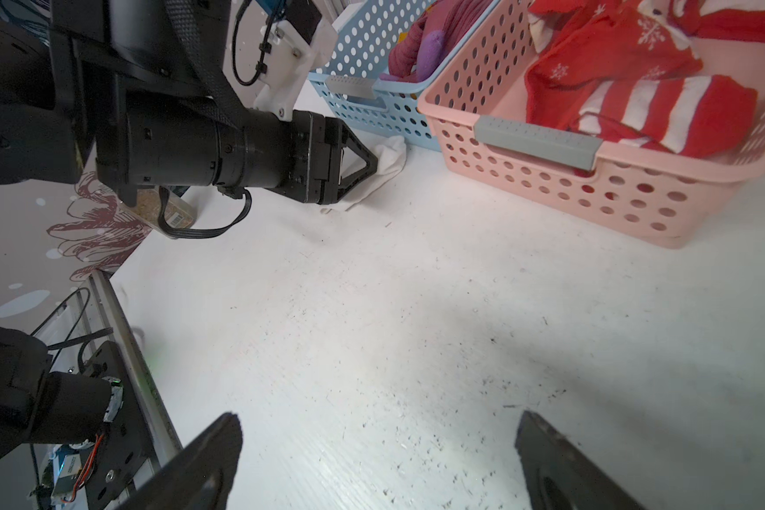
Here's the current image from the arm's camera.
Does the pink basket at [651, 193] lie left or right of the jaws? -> right
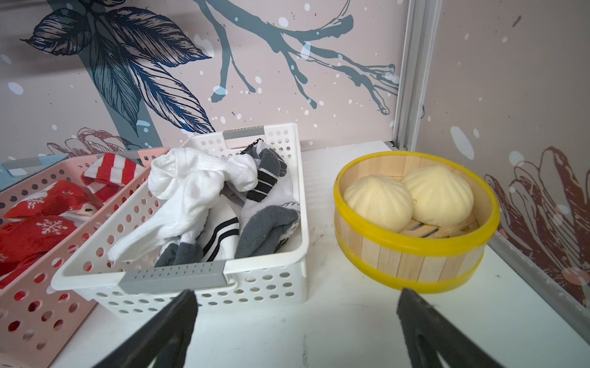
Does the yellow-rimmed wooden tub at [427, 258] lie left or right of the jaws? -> right
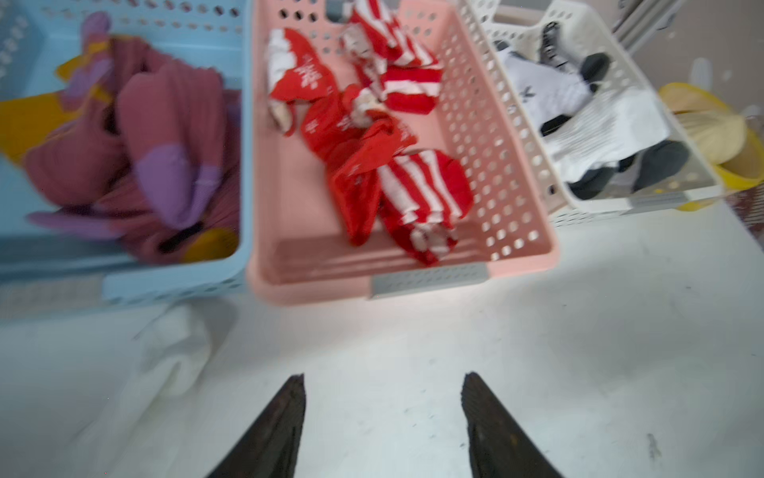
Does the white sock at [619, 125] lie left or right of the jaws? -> right
